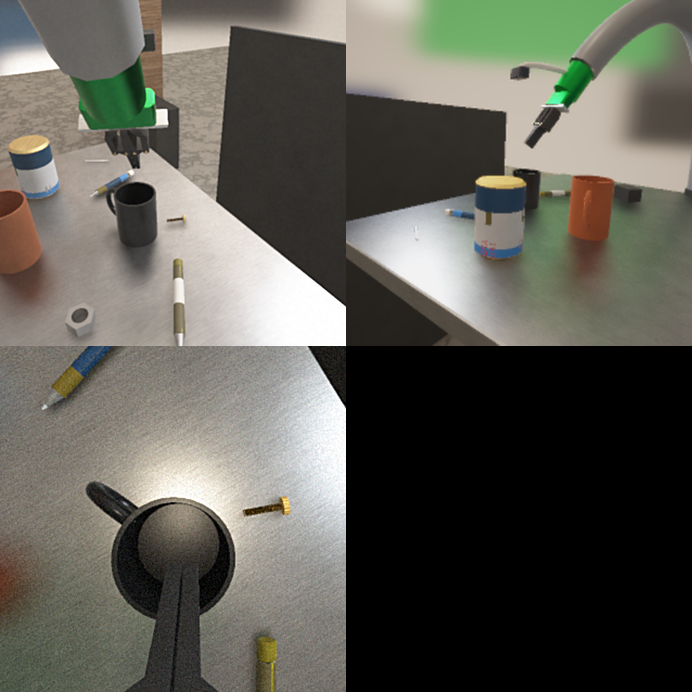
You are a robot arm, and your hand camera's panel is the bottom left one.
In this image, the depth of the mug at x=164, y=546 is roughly 28.9 centimeters.
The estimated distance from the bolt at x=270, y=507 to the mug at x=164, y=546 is 8.6 centimeters.
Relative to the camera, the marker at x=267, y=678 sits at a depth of 27.7 centimeters.
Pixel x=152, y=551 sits 28.9 centimeters from the camera.
